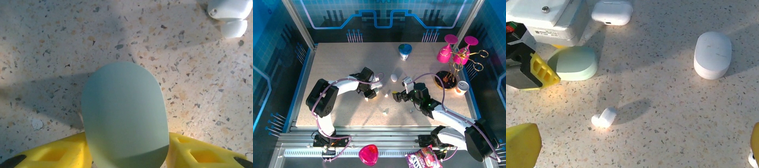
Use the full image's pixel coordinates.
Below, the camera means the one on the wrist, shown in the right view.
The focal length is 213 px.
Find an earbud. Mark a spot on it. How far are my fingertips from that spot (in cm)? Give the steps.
Where the fingertips would meet: pixel (644, 134), depth ≈ 9.3 cm
Earbud: pixel (604, 117), depth ≈ 21.9 cm
Ahead = object depth - fingertip depth = 21.9 - 9.3 = 12.6 cm
Right of the fingertips ≈ -4.0 cm
Down from the fingertips ≈ 3.0 cm
Straight-line distance = √(ahead² + right² + down²) = √(12.6² + (-4.0)² + 3.0²) = 13.6 cm
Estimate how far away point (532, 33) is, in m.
0.17
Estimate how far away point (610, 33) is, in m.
0.31
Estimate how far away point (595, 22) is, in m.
0.33
